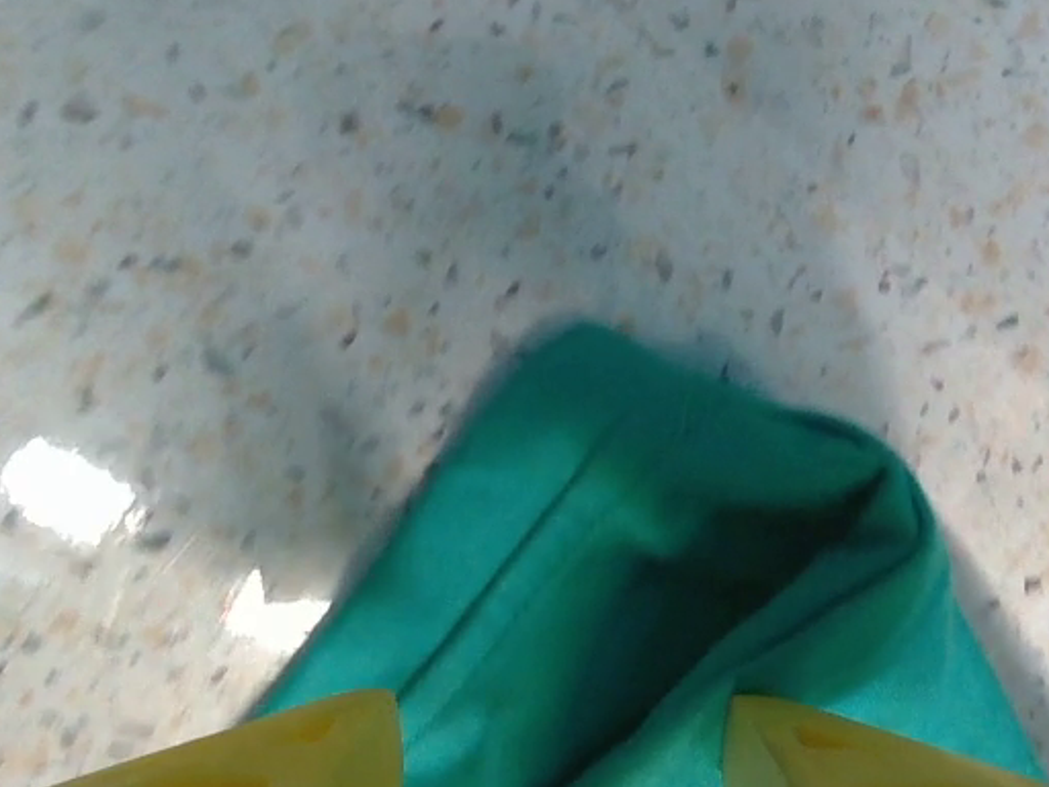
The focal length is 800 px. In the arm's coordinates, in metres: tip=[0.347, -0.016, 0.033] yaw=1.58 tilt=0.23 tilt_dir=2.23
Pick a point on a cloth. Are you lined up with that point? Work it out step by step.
Cloth: at (640, 544)
Spot straight below the gripper: (541, 656)
Gap right in the picture ≈ 0.013 m
Gap up in the picture ≈ 0.016 m
Picture right, in the arm's axes = (cos(yaw), sin(yaw)) = (cos(1.58), sin(1.58)) = (-0.009, 1.000)
Picture up, in the arm's axes = (-sin(yaw), cos(yaw)) = (-1.000, -0.009)
Move = gap right * picture right + gap up * picture up = 0.013 * (-0.009, 1.000) + 0.016 * (-1.000, -0.009) = (-0.016, 0.013) m
Goal = tip + move = (0.347, -0.016) + (-0.016, 0.013) = (0.331, -0.003) m
Distance to move = sqrt((-0.016)^2 + 0.013^2) = 0.021 m
Lined up (within 0.02 m)? 0.021 >= 0.02, so no
